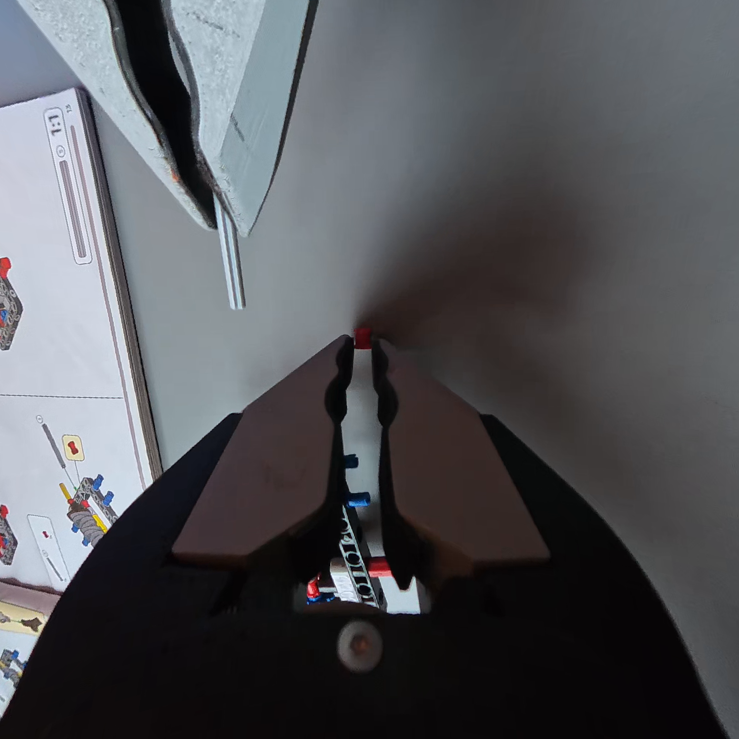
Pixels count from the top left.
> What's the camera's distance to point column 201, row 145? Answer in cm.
7.6 cm
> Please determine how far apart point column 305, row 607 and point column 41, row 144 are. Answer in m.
0.231 m
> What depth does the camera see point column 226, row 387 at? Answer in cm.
17.7 cm
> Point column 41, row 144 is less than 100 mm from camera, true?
no
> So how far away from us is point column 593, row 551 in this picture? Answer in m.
0.065 m
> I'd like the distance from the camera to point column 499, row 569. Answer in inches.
2.5 in
